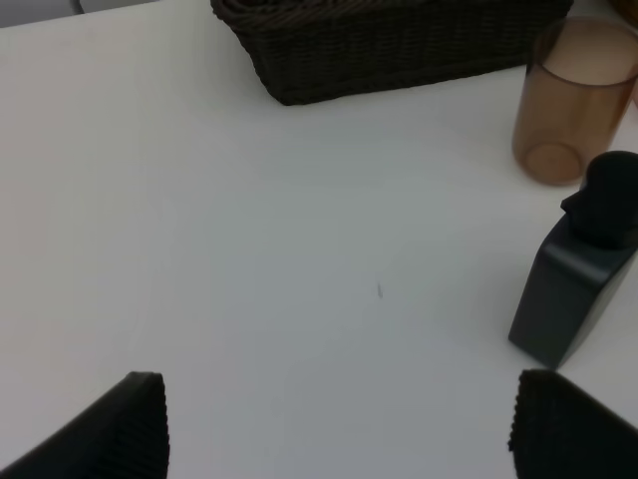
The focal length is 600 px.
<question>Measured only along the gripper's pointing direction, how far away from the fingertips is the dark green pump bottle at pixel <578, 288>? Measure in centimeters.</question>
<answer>~14.9 centimeters.</answer>
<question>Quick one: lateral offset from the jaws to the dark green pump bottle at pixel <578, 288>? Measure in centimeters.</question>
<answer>Right: 11.5 centimeters.</answer>
